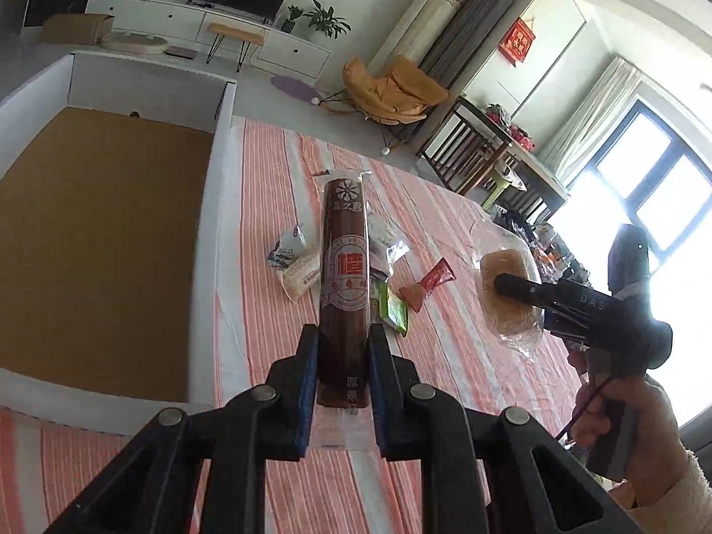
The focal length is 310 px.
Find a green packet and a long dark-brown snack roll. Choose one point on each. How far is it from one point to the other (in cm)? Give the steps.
Green packet: at (391, 307), depth ≈ 37.5 cm
Long dark-brown snack roll: at (344, 247), depth ≈ 13.1 cm
Offset in the image plane ≈ 9.1 cm
Depth offset = 37.5 - 13.1 = 24.4 cm
Distance = √(offset in the image plane² + depth offset²) = √(9.1² + 24.4²) = 26.0 cm
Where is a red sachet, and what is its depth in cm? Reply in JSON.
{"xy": [442, 273], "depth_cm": 47.0}
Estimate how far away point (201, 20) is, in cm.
177.4
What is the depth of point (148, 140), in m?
0.365
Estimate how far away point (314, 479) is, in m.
0.211
